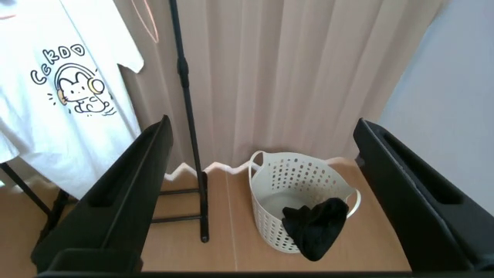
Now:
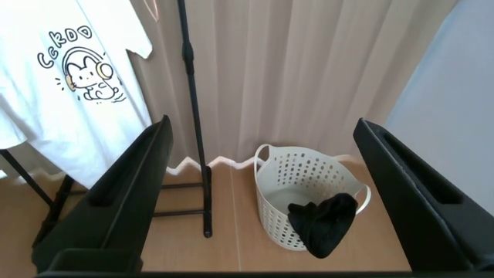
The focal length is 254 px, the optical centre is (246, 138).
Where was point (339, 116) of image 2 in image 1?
[331, 120]
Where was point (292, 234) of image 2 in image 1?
[286, 238]
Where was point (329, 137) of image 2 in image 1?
[322, 141]
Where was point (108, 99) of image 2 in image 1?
[99, 112]
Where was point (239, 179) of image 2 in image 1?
[235, 184]
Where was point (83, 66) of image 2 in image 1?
[75, 81]
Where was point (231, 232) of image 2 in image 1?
[227, 236]
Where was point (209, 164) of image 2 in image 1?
[205, 169]
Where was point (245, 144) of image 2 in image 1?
[239, 149]
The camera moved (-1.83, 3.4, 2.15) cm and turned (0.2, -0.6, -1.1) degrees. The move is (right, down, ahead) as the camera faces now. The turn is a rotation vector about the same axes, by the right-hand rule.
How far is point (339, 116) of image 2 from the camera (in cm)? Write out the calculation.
Same point in image 1: (331, 120)
Lens distortion: small
Without the rotation = (331, 120) rotated by (-0.2, 0.6, 1.1) degrees = (334, 122)
Shift in y = 122 − 116 = 6 px, too small to triangulate
Estimated depth ≈ 132.3 cm
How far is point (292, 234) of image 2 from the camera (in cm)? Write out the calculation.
Same point in image 1: (286, 238)
Lens distortion: small
Without the rotation = (286, 238) rotated by (-0.2, 0.6, 1.1) degrees = (287, 240)
Shift in y = 240 − 234 = 6 px, too small to triangulate
Estimated depth ≈ 101.9 cm
